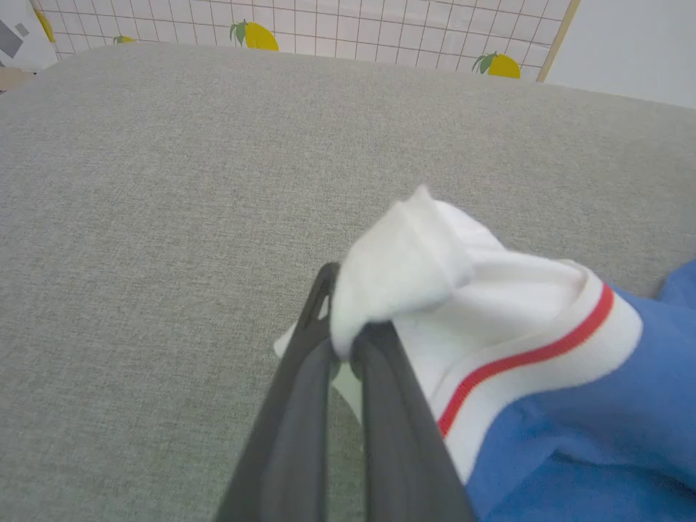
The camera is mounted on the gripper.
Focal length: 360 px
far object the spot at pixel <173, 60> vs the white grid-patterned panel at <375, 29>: The white grid-patterned panel at <375, 29>.
